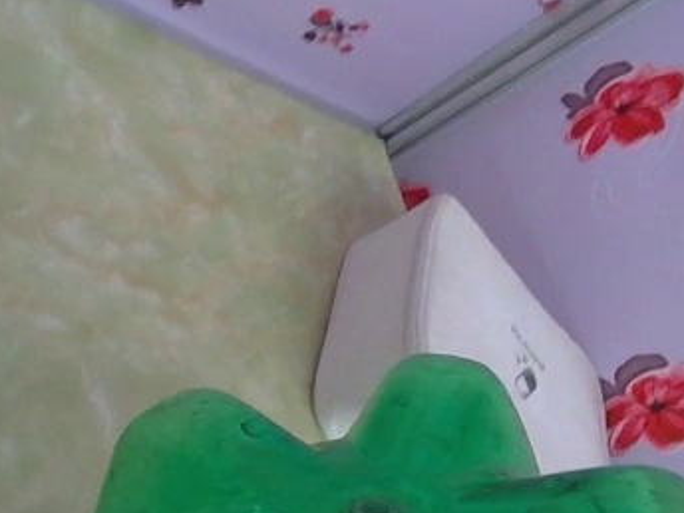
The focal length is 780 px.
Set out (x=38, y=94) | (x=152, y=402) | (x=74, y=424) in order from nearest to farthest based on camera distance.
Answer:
(x=74, y=424) < (x=152, y=402) < (x=38, y=94)

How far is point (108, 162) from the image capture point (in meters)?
0.47

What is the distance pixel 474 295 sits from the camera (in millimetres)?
567

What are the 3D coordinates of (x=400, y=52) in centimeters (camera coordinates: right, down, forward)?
(5.6, -19.2, 74.3)

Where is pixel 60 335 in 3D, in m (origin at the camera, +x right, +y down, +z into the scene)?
(-0.138, 0.039, 0.387)

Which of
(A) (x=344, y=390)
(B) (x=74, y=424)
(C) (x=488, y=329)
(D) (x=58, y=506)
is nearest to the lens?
(D) (x=58, y=506)

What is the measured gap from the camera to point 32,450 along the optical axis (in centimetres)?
34.7

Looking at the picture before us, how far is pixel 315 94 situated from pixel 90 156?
31.6 centimetres

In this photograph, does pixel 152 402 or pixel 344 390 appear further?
pixel 344 390

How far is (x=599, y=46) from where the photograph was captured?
0.75 m

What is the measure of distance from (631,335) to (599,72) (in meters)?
0.25

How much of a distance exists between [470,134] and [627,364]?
28.6 centimetres

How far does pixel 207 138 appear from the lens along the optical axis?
0.56 metres

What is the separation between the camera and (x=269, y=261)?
553mm

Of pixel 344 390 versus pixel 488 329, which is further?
pixel 488 329

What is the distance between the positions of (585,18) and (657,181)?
171 mm

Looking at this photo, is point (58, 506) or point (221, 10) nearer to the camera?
point (58, 506)

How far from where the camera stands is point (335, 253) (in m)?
0.63

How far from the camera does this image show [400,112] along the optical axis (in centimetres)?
83.4

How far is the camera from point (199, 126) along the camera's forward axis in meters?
0.56

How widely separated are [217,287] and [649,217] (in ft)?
1.35

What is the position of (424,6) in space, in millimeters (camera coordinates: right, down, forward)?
(73, -220, 694)

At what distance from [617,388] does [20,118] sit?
0.53 m
